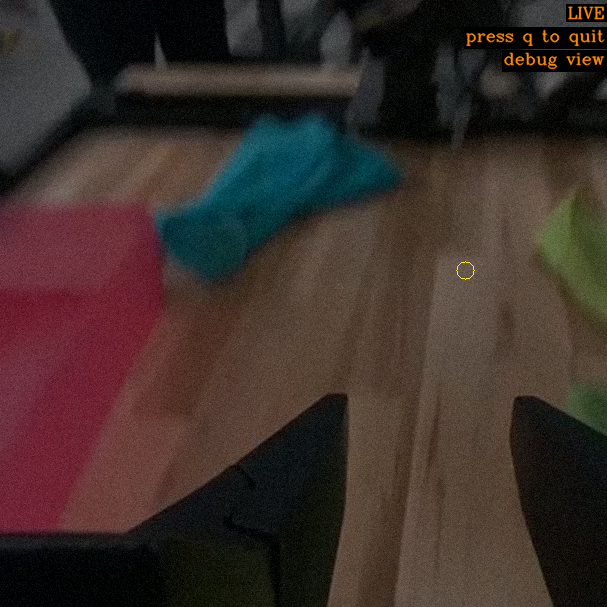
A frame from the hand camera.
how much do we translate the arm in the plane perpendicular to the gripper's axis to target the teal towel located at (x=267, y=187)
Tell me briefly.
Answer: Go 113 mm left and 0 mm up.
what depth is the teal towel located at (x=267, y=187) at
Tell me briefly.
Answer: Depth: 480 mm.
